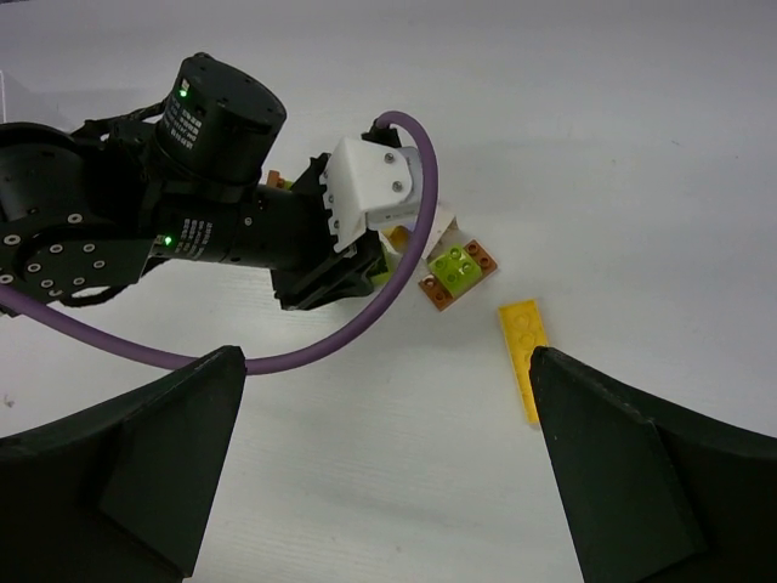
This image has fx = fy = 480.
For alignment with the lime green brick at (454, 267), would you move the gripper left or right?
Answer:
Right, as far as I can tell.
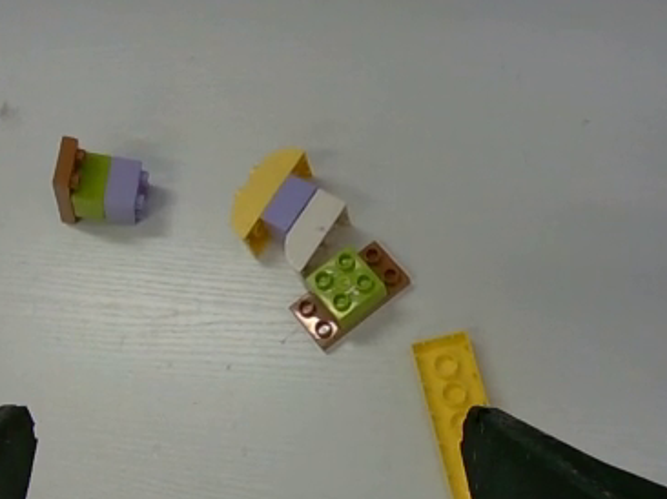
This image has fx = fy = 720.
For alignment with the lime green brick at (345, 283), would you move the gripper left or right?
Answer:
Right, as far as I can tell.
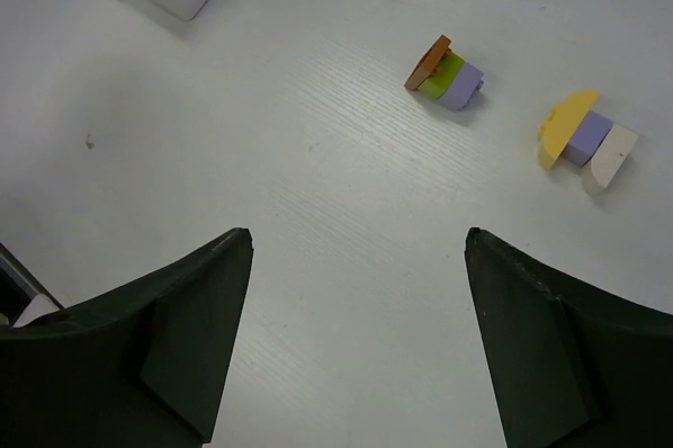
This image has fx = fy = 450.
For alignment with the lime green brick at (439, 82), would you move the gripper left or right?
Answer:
Right, as far as I can tell.
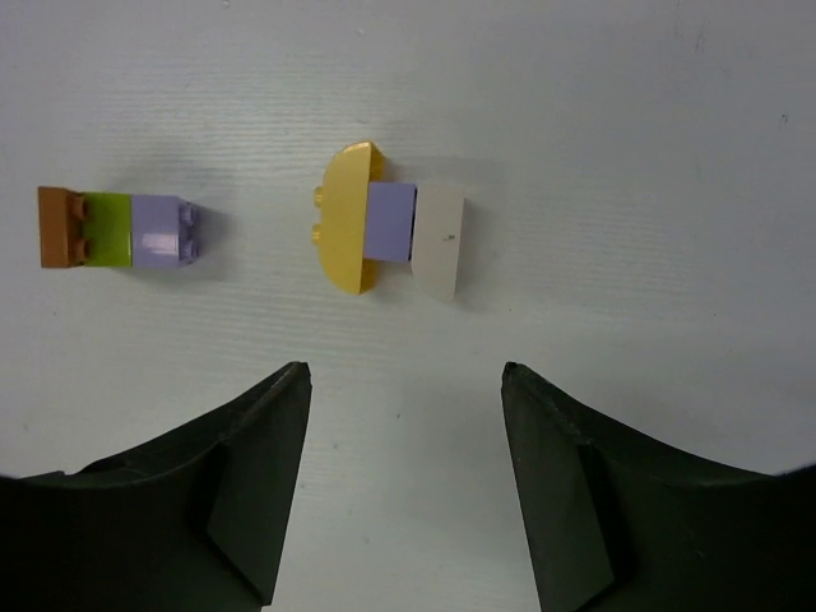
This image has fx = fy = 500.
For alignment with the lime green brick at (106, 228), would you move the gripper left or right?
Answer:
Left, as far as I can tell.
